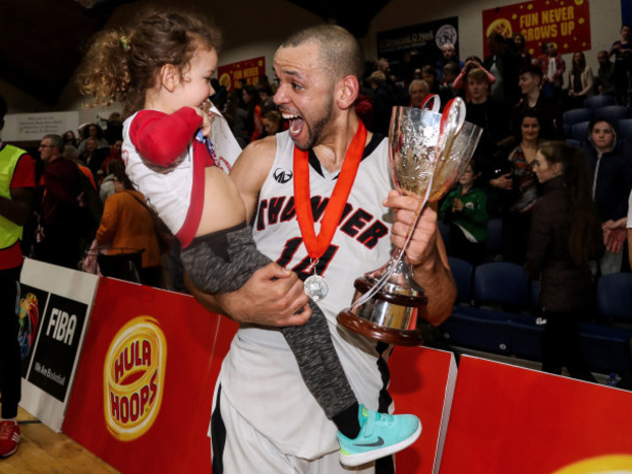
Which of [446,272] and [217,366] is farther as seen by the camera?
[217,366]

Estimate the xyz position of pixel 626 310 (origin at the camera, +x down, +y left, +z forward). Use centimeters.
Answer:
(56, -235, 458)

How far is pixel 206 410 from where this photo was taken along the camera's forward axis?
9.58 ft

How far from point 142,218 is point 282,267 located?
4.18 meters

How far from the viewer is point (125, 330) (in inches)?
141

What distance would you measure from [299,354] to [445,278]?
0.44m

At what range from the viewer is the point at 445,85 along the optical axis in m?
7.88

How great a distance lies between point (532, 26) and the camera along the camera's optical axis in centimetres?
1185

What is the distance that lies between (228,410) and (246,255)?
43cm

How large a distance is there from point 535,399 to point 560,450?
0.16 meters

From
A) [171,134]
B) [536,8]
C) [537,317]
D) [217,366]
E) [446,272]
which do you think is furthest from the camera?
[536,8]

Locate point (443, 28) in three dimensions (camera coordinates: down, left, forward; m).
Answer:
(-4.60, -2.81, 13.33)

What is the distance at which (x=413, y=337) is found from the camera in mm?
1318

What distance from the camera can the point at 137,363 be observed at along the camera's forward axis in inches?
134

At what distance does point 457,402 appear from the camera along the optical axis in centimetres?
211

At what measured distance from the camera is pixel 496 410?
1.99 meters

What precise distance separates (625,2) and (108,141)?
10.3 m

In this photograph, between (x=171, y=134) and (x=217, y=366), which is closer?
(x=171, y=134)

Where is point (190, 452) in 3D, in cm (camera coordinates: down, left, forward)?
(104, 61, 291)

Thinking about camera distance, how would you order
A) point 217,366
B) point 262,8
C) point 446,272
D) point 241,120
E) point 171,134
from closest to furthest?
point 171,134 → point 446,272 → point 217,366 → point 241,120 → point 262,8

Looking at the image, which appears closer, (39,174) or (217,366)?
(217,366)

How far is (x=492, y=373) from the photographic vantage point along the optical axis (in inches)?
79.7

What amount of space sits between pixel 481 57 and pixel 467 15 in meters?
1.02
